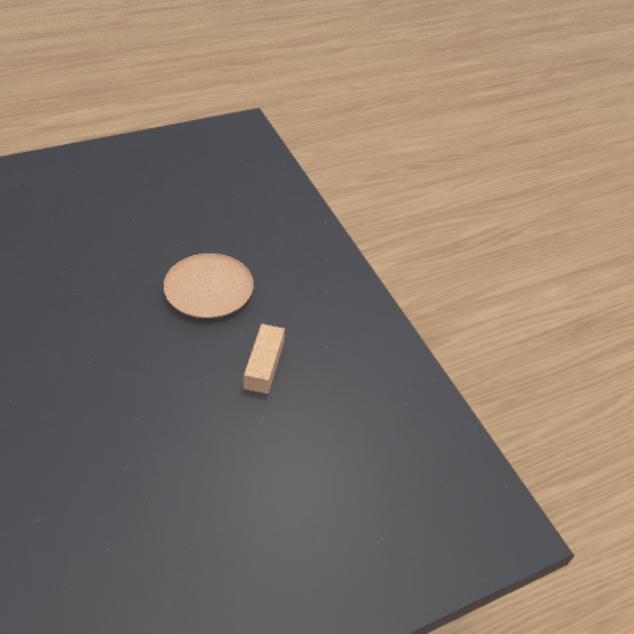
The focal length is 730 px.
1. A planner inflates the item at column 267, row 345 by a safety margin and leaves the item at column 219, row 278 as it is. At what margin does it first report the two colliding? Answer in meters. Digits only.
0.055
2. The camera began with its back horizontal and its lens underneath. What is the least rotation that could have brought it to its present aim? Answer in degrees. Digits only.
42
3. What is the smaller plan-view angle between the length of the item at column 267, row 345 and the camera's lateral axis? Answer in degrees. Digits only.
79
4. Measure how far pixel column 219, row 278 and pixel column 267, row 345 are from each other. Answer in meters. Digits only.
0.173
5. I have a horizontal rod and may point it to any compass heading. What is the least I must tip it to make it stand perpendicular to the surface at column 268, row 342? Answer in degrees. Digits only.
90
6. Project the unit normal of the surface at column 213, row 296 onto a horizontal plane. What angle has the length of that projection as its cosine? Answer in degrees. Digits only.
90
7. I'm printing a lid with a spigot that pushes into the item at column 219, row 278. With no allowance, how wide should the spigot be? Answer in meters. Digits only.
0.129
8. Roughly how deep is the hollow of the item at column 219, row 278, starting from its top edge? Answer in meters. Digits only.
0.011
